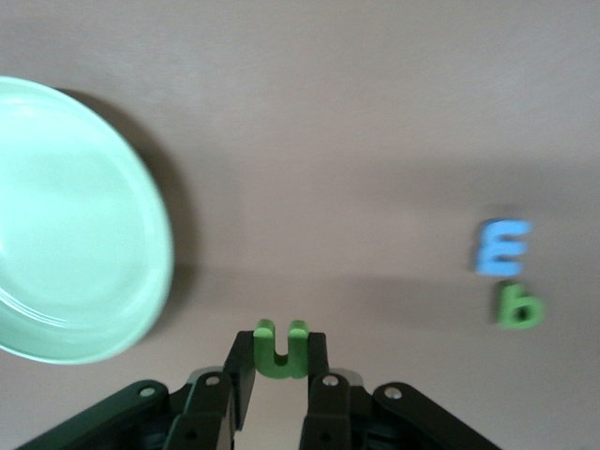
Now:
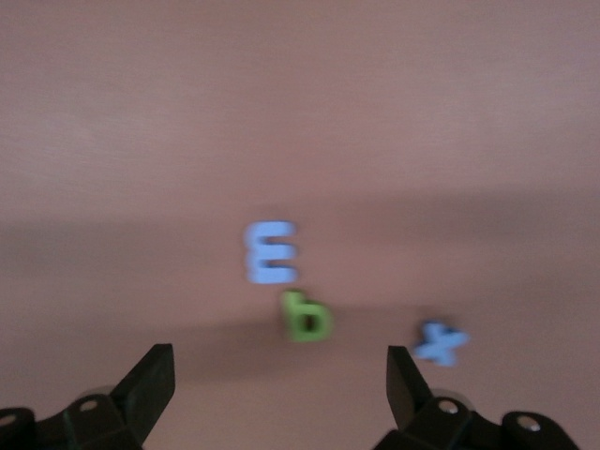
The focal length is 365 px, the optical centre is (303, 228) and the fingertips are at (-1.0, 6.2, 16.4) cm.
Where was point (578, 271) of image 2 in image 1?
out of view
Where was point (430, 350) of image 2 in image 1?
out of view
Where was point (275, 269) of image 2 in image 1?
[504, 263]
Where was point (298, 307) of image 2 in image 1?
[515, 301]
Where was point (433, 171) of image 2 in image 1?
out of view
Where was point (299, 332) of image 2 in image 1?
[510, 321]
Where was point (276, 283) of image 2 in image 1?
[501, 275]
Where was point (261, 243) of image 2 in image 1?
[498, 240]
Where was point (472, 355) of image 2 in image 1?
out of view
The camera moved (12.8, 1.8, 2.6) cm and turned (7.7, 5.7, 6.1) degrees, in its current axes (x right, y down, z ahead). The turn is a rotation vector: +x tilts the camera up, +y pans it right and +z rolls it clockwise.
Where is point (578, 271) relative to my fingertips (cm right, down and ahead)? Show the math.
Match in image 1: out of view, so can't triangulate
Depth ≈ 22.5 cm
Right of the camera ≈ 17.2 cm
Down from the camera ≈ 2.7 cm
Offset = (right, down, depth) - fingertips = (17.2, 2.7, 22.5) - (-1.0, 6.2, 16.4) = (18.2, -3.5, 6.1) cm
Between the fingers? no
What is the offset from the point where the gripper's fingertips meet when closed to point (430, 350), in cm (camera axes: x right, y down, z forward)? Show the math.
Match in image 1: out of view, so can't triangulate
Depth ≈ 22.4 cm
Right of the camera = (x - centre x) · depth / focal length = (430 - 303) · 22.4 / 365 = 7.8 cm
Down from the camera = (y - centre y) · depth / focal length = (350 - 228) · 22.4 / 365 = 7.5 cm
Offset = (right, down, depth) - fingertips = (7.8, 7.5, 22.4) - (-1.0, 6.2, 16.4) = (8.8, 1.3, 6.0) cm
Between the fingers? no
